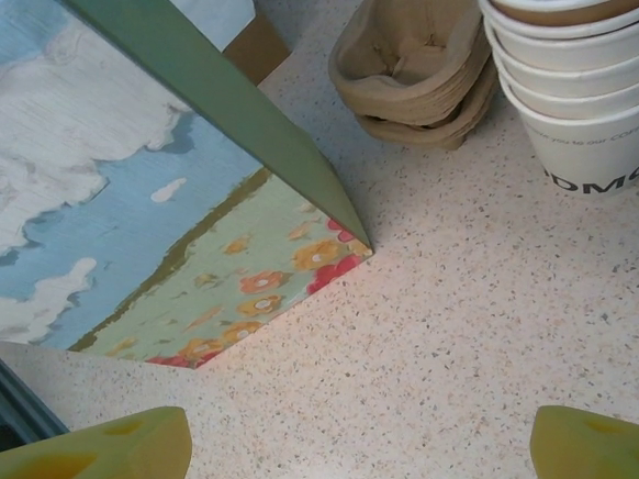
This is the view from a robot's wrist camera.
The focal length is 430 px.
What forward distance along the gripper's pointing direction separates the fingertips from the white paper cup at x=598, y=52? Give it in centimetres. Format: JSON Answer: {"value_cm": 10.6}
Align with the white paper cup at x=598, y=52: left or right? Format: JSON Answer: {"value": "right"}
